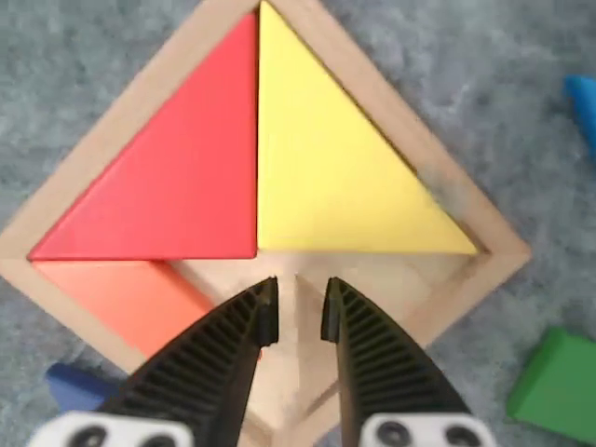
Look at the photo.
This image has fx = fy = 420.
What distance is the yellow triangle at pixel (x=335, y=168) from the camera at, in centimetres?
About 13.0 cm
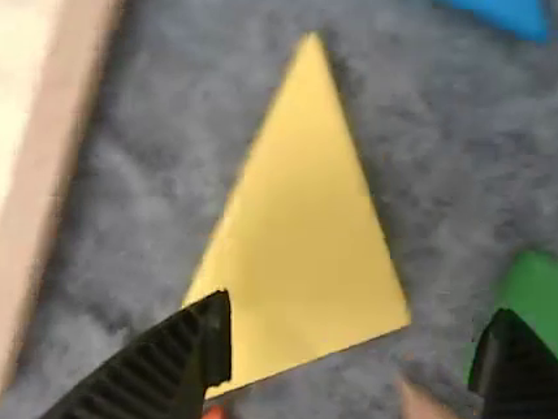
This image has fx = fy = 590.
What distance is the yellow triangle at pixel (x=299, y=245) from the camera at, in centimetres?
About 26.6 cm
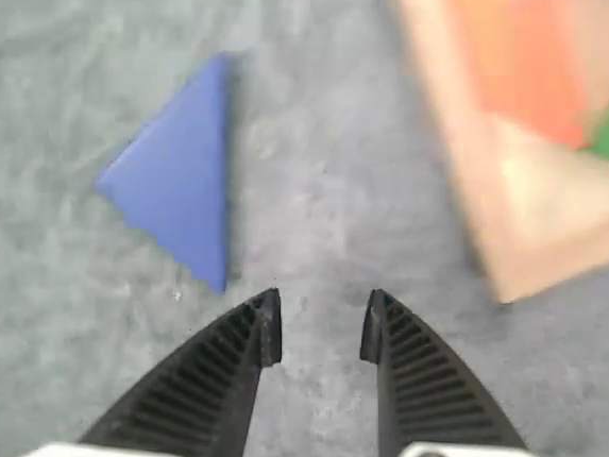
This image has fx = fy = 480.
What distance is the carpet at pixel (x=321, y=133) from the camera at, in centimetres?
About 14.6 cm
